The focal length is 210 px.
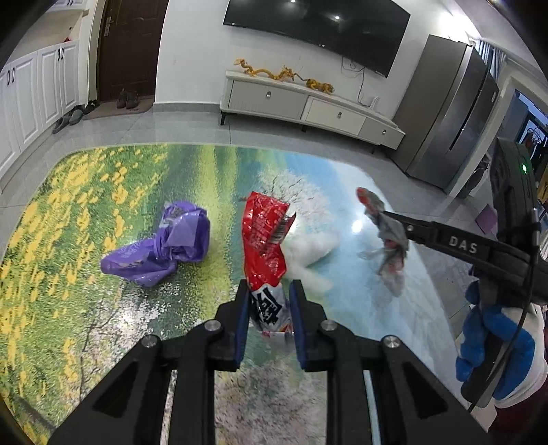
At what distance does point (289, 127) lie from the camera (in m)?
1.737

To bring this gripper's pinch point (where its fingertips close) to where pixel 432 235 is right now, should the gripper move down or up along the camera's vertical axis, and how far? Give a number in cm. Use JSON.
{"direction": "up", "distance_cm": 3.2}

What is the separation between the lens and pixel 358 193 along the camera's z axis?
0.616 ft

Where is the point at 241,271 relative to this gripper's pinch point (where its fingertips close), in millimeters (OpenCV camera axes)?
(-26, 2, 51)

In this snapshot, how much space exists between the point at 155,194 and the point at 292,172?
19.4cm

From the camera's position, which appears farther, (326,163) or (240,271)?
(326,163)

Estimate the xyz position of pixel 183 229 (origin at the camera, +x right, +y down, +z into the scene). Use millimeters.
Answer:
(-62, -1, 139)

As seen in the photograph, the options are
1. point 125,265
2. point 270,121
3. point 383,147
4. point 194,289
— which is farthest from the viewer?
point 383,147

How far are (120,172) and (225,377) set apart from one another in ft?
0.887

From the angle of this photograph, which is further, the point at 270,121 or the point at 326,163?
the point at 270,121

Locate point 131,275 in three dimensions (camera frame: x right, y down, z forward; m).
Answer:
(-0.105, 0.033, 0.130)

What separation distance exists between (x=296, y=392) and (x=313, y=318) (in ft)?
0.294

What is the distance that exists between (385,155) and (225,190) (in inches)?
96.10

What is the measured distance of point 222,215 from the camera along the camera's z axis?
0.718ft

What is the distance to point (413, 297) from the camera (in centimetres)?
20.6

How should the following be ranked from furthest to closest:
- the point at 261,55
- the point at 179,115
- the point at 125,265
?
the point at 179,115
the point at 261,55
the point at 125,265

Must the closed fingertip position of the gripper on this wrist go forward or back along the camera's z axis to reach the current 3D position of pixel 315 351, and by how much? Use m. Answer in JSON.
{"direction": "back", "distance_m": 0.061}

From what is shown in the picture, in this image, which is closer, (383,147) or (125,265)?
(125,265)

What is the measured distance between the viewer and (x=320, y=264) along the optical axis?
20.7cm

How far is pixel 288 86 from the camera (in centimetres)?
130.4

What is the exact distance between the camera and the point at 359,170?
377mm

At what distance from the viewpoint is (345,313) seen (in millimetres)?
176

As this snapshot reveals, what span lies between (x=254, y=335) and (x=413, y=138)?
2.387 m

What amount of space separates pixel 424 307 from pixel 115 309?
0.328m

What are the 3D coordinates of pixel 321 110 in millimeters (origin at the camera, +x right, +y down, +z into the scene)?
(410, -994, 1497)

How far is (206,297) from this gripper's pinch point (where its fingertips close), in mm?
62

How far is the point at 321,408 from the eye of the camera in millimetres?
115
